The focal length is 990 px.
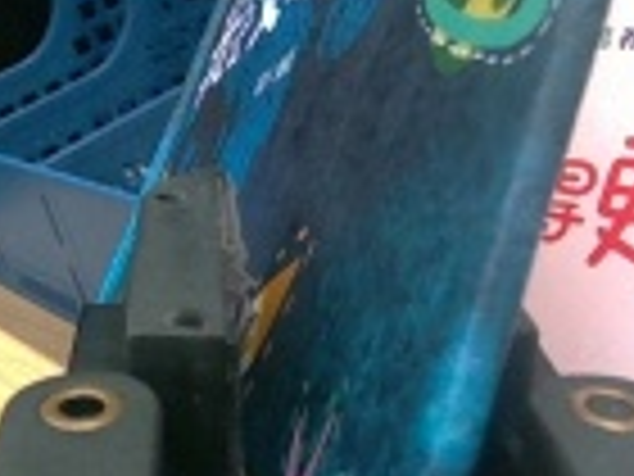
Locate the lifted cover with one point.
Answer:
(423,61)

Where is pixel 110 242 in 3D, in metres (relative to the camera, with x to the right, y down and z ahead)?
(-0.083, 0.002, 0.389)

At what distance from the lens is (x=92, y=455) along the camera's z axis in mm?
66

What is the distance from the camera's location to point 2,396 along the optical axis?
427 millimetres

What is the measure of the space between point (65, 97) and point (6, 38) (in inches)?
35.35

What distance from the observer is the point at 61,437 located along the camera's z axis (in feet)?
0.222

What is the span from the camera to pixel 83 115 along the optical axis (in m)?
0.512

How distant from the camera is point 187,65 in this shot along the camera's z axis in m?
0.544

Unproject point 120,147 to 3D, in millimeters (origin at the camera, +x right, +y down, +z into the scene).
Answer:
(-90, -41, 439)

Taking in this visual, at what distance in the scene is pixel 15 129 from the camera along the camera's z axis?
1.607 feet

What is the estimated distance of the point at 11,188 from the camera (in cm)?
43.8

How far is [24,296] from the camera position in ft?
1.646
